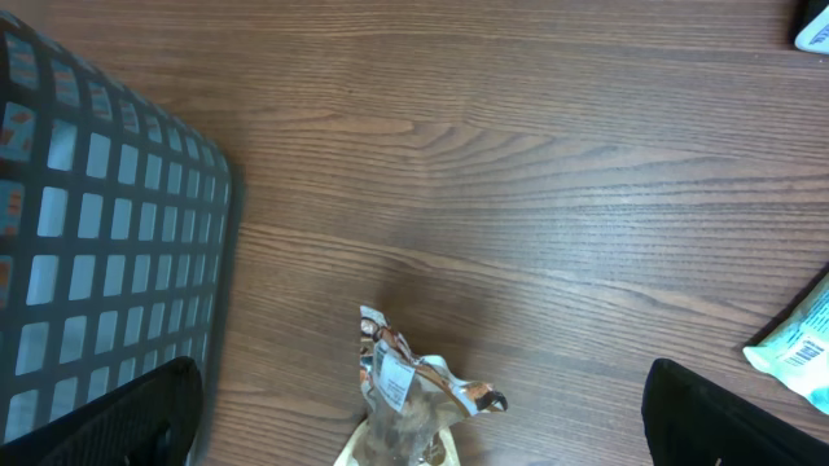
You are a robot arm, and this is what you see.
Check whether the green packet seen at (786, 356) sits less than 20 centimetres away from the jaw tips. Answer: no
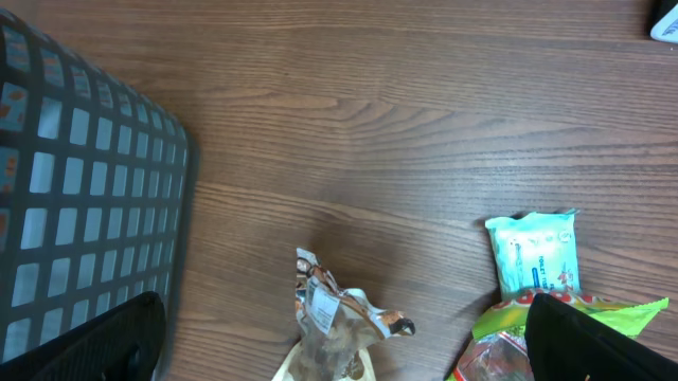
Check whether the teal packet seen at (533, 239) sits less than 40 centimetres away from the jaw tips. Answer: yes
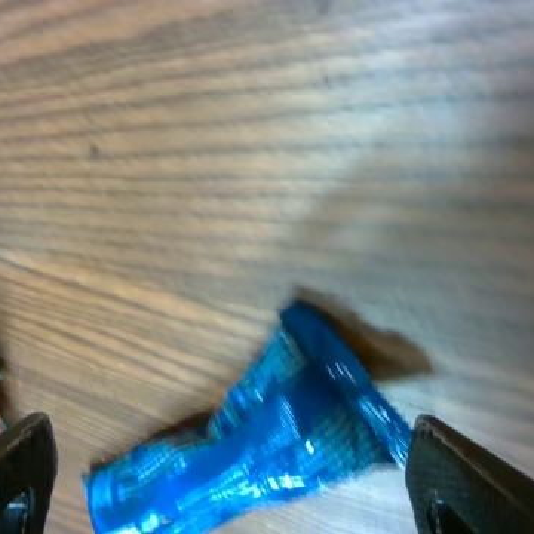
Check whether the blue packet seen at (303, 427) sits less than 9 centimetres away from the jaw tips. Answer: yes
